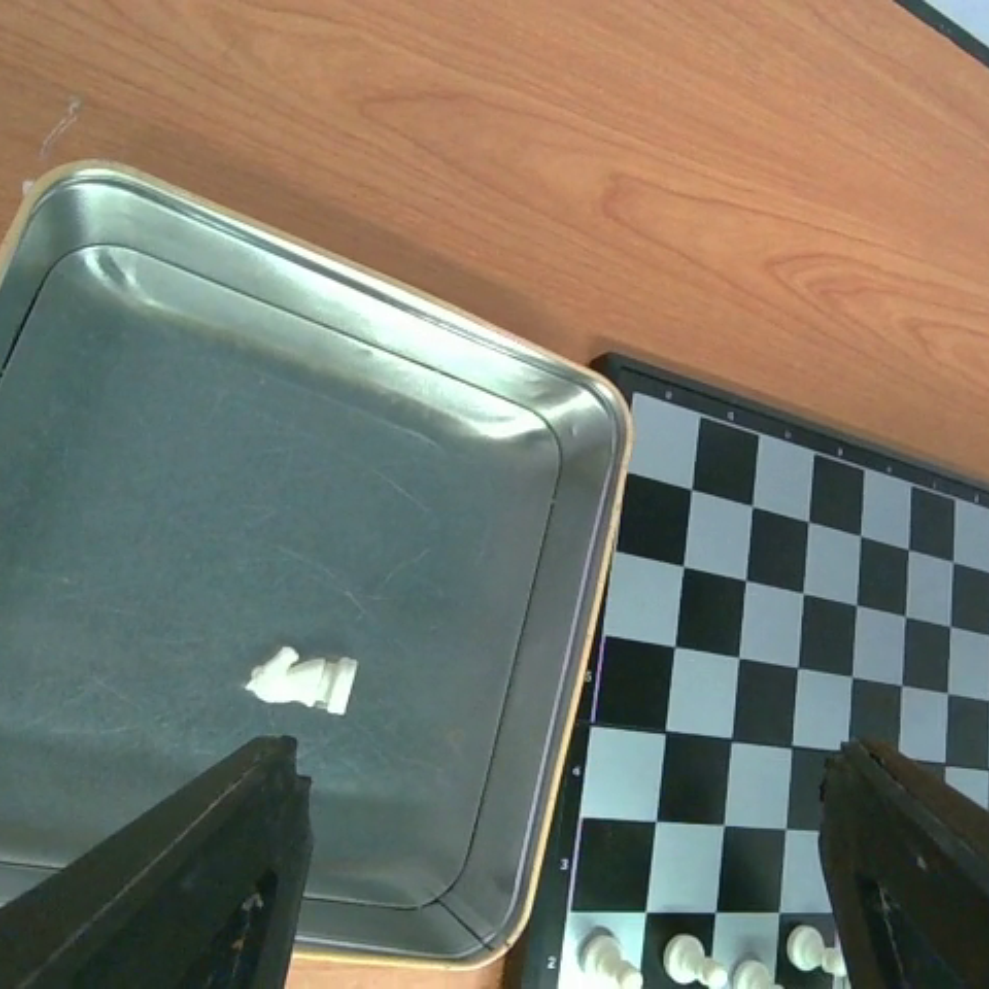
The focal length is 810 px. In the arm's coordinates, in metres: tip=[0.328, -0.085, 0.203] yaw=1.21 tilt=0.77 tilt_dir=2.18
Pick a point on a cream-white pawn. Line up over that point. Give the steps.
Cream-white pawn: at (678, 957)
Spot straight below the gripper: (291, 700)
Gap right in the image ≈ 0.137 m
Gap up in the image ≈ -0.094 m
Image right, in the arm's axes = (cos(yaw), sin(yaw)) = (cos(1.21), sin(1.21)) = (0.353, 0.936)
Image up, in the arm's axes = (-sin(yaw), cos(yaw)) = (-0.936, 0.353)
Move = gap right · image right + gap up · image up = 0.137 · (0.353, 0.936) + (-0.094) · (-0.936, 0.353) = (0.136, 0.095) m
Target = tip + move = (0.328, -0.085) + (0.136, 0.095) = (0.464, 0.010) m
Length of the move = √(0.136² + 0.095²) = 0.166 m
Lined up before moving (within 0.02 m)? 0.166 ≥ 0.02, so no
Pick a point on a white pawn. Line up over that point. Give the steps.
White pawn: at (606, 948)
Spot straight below the gripper: (291, 700)
Gap right in the image ≈ 0.108 m
Gap up in the image ≈ -0.087 m
Image right, in the arm's axes = (cos(yaw), sin(yaw)) = (cos(1.21), sin(1.21)) = (0.353, 0.936)
Image up, in the arm's axes = (-sin(yaw), cos(yaw)) = (-0.936, 0.353)
Move = gap right · image right + gap up · image up = 0.108 · (0.353, 0.936) + (-0.087) · (-0.936, 0.353) = (0.120, 0.070) m
Target = tip + move = (0.328, -0.085) + (0.120, 0.070) = (0.448, -0.015) m
Length of the move = √(0.120² + 0.070²) = 0.139 m
Lined up before moving (within 0.02 m)? 0.139 ≥ 0.02, so no
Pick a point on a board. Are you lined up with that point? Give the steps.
Board: at (816, 588)
Spot straight below the gripper: (291, 700)
Gap right in the image ≈ 0.216 m
Gap up in the image ≈ 0.041 m
Image right, in the arm's axes = (cos(yaw), sin(yaw)) = (cos(1.21), sin(1.21)) = (0.353, 0.936)
Image up, in the arm's axes = (-sin(yaw), cos(yaw)) = (-0.936, 0.353)
Move = gap right · image right + gap up · image up = 0.216 · (0.353, 0.936) + 0.041 · (-0.936, 0.353) = (0.038, 0.217) m
Target = tip + move = (0.328, -0.085) + (0.038, 0.217) = (0.366, 0.132) m
Length of the move = √(0.038² + 0.217²) = 0.220 m
Lined up (within 0.02 m)? 0.220 ≥ 0.02, so no
